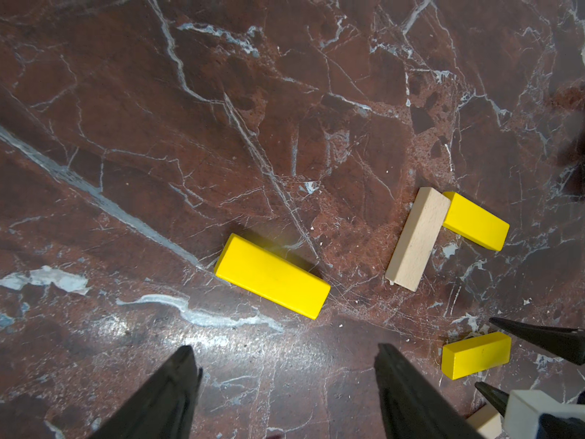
<question>Work out how far the point at column 43, row 194 is from the camera's viewpoint. Reply in plain English.</question>
<answer>Measured from the camera, the point at column 43, row 194 is 14.7 cm away.</answer>
<question>What's the camera depth reading for the point at column 153, row 256? Reply in plain English.</question>
<answer>The estimated depth of the point at column 153, row 256 from the camera is 17.2 cm.</answer>
<question>How much distance separates the camera from the point at column 383, row 188? Reply in plain English.</question>
<answer>From the lens, the point at column 383, row 188 is about 23.1 cm away.</answer>
<question>What's the z-distance of the point at column 541, row 30 from the camera? Reply in plain English.</question>
<answer>The point at column 541, row 30 appears at a camera distance of 27.8 cm.</answer>
<question>Quick one: depth of the point at column 181, row 162? Reply in plain English.</question>
<answer>Along the camera's viewing axis, the point at column 181, row 162 is 17.2 cm out.</answer>
<question>What's the depth of the point at column 124, row 275 in this frame? Reply in plain English.</question>
<answer>The camera sees the point at column 124, row 275 at a depth of 16.7 cm.</answer>
<question>I'd like the distance from the camera to the point at column 163, row 325. Reply in plain English.</question>
<answer>In this image, the depth of the point at column 163, row 325 is roughly 17.9 cm.</answer>
